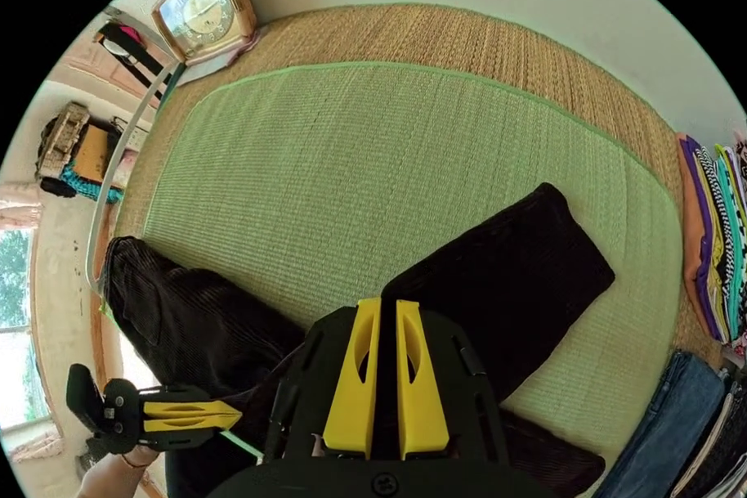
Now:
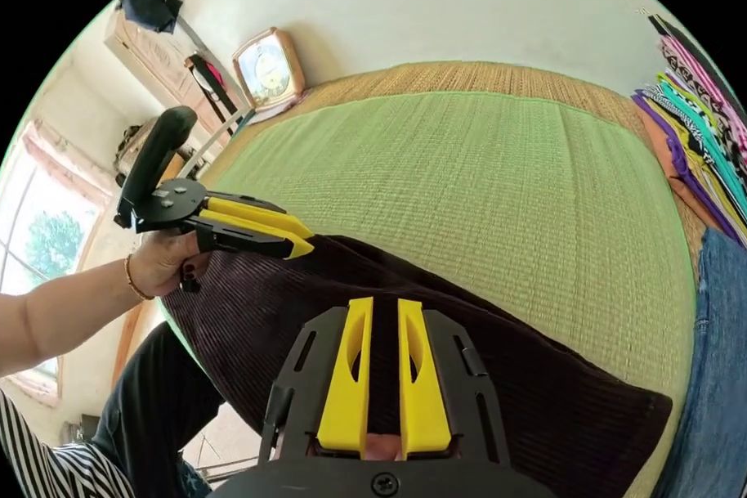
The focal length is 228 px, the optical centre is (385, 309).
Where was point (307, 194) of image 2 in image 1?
[321, 261]
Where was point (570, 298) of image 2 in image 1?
[577, 405]
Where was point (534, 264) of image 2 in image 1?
[563, 384]
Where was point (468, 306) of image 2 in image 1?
[516, 430]
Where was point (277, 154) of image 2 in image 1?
[238, 154]
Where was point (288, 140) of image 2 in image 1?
[250, 127]
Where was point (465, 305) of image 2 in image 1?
[514, 430]
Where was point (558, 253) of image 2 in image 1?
[582, 371]
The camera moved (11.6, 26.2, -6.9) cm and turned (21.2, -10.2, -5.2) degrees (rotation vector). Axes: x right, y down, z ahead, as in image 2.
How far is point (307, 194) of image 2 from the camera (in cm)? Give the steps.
Match in image 1: (321, 261)
Lens distortion: too large to triangulate
Depth ≈ 38.5 cm
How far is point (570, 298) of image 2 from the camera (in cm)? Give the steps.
Match in image 1: (577, 405)
Lens distortion: too large to triangulate
Depth ≈ 19.8 cm
